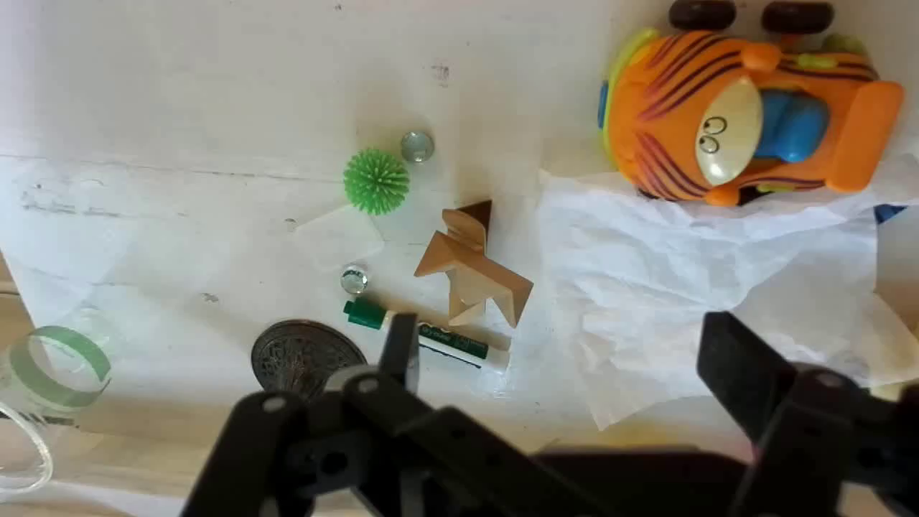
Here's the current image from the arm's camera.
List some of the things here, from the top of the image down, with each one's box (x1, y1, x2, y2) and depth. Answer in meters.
1. orange toy car: [598, 0, 903, 206]; 0.226 m
2. green spiky ball: [344, 149, 409, 215]; 0.299 m
3. crumpled white paper: [538, 154, 919, 428]; 0.330 m
4. brown origami figure: [414, 200, 533, 327]; 0.281 m
5. green marker: [343, 298, 506, 370]; 0.362 m
6. clear plastic cup: [0, 307, 120, 500]; 0.405 m

